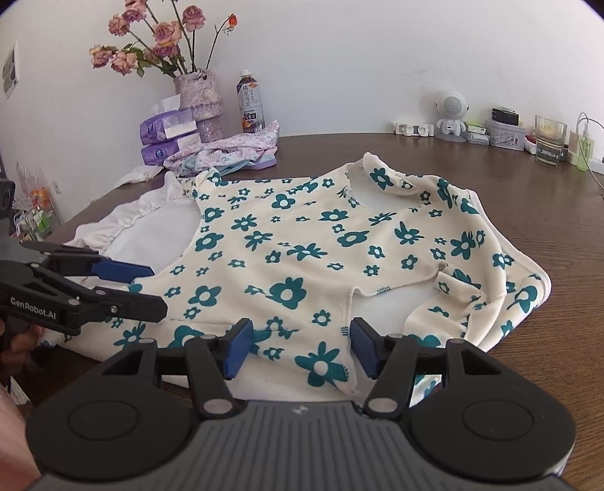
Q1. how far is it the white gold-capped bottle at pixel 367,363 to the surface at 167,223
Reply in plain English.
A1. I can't find the white gold-capped bottle in this picture.

Q2. Where in the image can you see the brown table?
A2. 434,159

Q3. Please tell me the depth of the surface at 483,249 as seen from the camera. Reply in plain English.
A3. The depth at the surface at 483,249 is 7.2 in.

Q4. Distance between the bottle at pixel 250,102 and the surface at 114,247 please
Reply in plain English.
A4. A straight line from the bottle at pixel 250,102 to the surface at 114,247 would be 21.9 in long.

